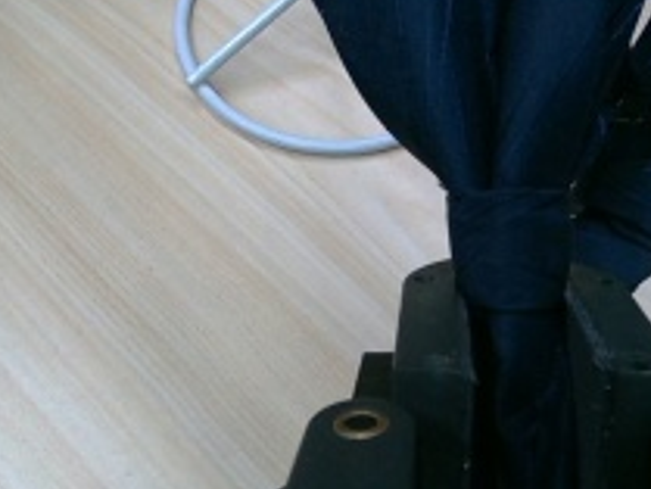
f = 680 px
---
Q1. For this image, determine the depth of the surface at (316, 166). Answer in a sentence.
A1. The camera's distance to the surface at (316, 166) comes out to 26 cm.

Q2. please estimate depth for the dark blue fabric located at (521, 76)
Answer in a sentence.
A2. In this image, the depth of the dark blue fabric located at (521, 76) is roughly 8 cm.

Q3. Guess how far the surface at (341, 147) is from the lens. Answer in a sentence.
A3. The surface at (341, 147) lies at roughly 26 cm from the camera.

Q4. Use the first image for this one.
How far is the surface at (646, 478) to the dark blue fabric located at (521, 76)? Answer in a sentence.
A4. The actual distance between the surface at (646, 478) and the dark blue fabric located at (521, 76) is close to 5 cm.

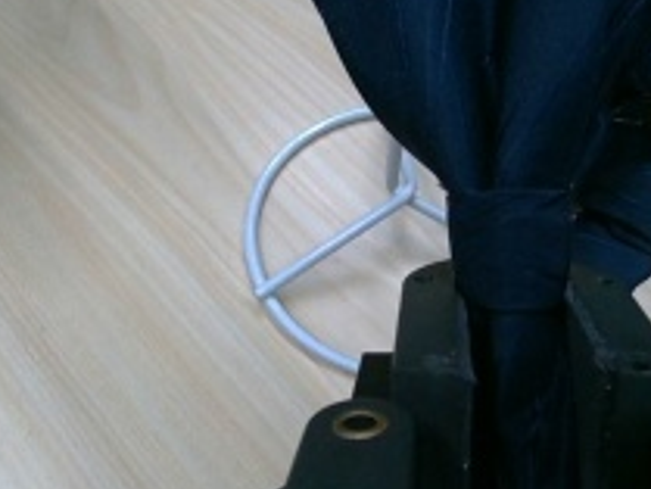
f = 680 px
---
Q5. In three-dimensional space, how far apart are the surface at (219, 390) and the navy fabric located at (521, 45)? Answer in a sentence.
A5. The navy fabric located at (521, 45) lies at a distance from the surface at (219, 390) of about 21 cm.

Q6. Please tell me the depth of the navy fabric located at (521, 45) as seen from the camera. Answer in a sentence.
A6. In this image, the depth of the navy fabric located at (521, 45) is roughly 8 cm.

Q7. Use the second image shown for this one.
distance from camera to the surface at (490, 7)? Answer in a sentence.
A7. In camera coordinates, the surface at (490, 7) has a depth of 8 cm.

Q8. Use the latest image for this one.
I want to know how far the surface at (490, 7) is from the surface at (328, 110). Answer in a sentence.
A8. As the crow flies, the surface at (490, 7) to the surface at (328, 110) is 25 cm.

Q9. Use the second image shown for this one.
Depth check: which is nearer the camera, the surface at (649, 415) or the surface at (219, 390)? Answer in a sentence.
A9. Weighing the surface at (649, 415) against the surface at (219, 390) for camera distance, the nearer is the surface at (649, 415).

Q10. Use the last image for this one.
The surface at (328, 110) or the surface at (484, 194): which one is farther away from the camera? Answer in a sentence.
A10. Given the surface at (328, 110) and the surface at (484, 194), the farther one from the lens is the surface at (328, 110).

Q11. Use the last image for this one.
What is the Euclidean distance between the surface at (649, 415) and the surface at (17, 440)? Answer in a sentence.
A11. Going straight from the surface at (649, 415) to the surface at (17, 440) covers 24 cm.

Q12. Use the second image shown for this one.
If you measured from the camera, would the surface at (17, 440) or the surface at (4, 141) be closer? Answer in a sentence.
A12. Comparing the surface at (17, 440) and the surface at (4, 141), the smaller distance from the camera belongs to the surface at (17, 440).

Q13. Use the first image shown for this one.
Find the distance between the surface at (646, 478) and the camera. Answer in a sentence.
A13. The distance between the lens and the surface at (646, 478) is 7 cm.

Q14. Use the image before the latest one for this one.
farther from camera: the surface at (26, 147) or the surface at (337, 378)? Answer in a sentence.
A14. Ranking the surface at (26, 147) and the surface at (337, 378) by depth, the farther comes out as the surface at (26, 147).

